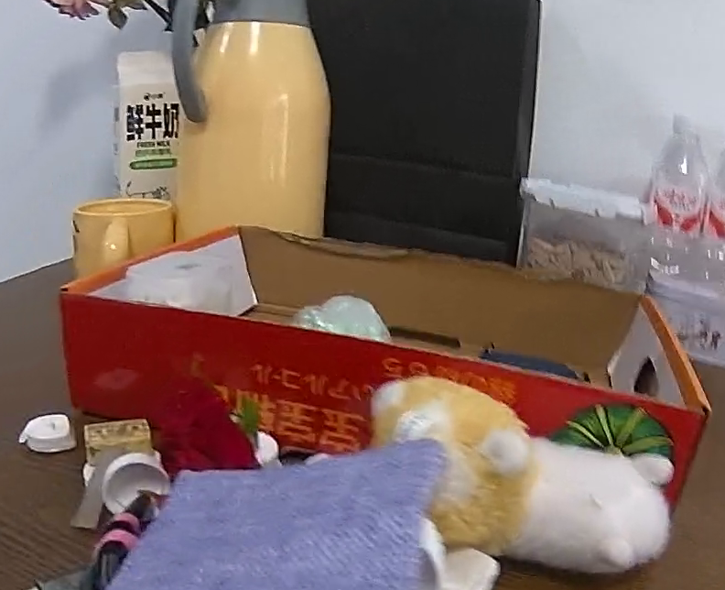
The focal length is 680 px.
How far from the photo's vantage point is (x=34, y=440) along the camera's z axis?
316 millimetres

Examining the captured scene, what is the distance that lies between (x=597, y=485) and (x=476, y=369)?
0.242ft

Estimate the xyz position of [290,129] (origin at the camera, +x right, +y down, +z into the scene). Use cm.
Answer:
(-6.0, -14.7, 58.8)

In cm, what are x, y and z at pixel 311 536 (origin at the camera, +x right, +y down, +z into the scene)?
(-1.3, 6.4, 17.4)

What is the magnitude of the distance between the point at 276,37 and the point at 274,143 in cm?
9.9

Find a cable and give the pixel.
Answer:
[83, 584]

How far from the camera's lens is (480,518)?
0.679 ft

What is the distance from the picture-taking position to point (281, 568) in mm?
168

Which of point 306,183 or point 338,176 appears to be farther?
point 338,176

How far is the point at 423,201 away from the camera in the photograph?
679mm

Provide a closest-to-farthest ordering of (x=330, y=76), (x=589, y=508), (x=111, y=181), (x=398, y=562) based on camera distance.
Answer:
(x=398, y=562) < (x=589, y=508) < (x=330, y=76) < (x=111, y=181)

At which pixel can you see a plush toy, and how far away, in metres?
(509, 487), 0.205 metres

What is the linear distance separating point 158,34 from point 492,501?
84.9 cm

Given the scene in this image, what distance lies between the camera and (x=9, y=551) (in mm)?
239

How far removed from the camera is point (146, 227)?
0.591 m

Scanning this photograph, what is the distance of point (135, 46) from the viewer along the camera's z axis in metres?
0.880

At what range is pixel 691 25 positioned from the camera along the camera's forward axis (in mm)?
644

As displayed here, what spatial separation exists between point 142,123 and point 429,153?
30.0cm

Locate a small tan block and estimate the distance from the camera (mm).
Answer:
(115, 437), 299 mm

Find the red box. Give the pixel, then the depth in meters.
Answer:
(314,367), 0.311 meters

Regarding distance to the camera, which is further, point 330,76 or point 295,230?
point 330,76
